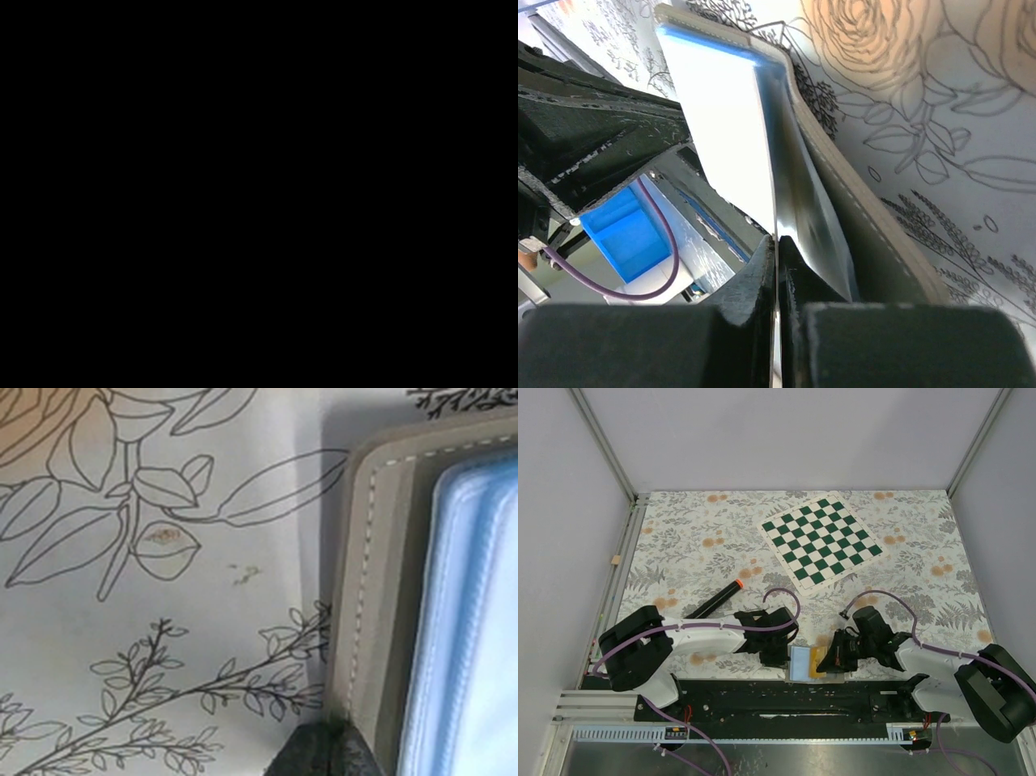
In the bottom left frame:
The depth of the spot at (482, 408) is 0.12 m.
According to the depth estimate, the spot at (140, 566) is 0.12 m from the camera.
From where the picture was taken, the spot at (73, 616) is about 0.12 m away.
